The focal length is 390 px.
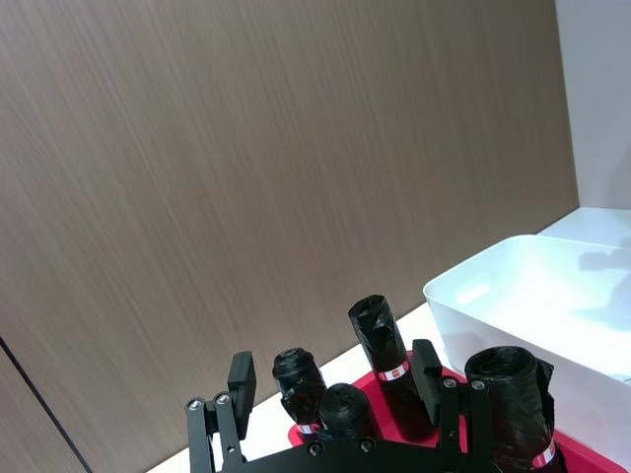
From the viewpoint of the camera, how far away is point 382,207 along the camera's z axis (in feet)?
2.05

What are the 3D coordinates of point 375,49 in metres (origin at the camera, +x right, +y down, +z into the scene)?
(0.086, -0.275, 0.580)

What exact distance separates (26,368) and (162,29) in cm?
42.5

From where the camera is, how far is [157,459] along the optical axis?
1.694ft

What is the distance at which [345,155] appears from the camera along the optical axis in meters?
0.58

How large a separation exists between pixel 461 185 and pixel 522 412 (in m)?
0.49

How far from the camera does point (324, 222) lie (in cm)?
58.3

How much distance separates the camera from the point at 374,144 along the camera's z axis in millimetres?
602

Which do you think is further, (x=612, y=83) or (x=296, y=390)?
(x=612, y=83)

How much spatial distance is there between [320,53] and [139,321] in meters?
0.43

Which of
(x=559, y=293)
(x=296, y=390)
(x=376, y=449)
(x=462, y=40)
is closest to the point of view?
(x=376, y=449)

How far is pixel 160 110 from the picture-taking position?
46.8 centimetres

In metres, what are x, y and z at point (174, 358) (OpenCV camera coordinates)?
(-0.190, 0.166, 0.511)

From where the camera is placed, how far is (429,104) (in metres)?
0.64

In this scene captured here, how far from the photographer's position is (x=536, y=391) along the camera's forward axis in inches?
10.19

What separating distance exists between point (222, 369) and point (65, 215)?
28.1 centimetres

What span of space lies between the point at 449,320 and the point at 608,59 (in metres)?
0.57

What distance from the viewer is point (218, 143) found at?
503 millimetres

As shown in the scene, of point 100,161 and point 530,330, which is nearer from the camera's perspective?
point 100,161

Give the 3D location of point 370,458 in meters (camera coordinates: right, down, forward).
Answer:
(0.017, 0.072, 0.123)

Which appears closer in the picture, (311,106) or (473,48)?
(311,106)

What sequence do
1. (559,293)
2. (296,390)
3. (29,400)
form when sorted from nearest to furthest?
(296,390)
(29,400)
(559,293)

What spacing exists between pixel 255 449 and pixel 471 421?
1.408 ft
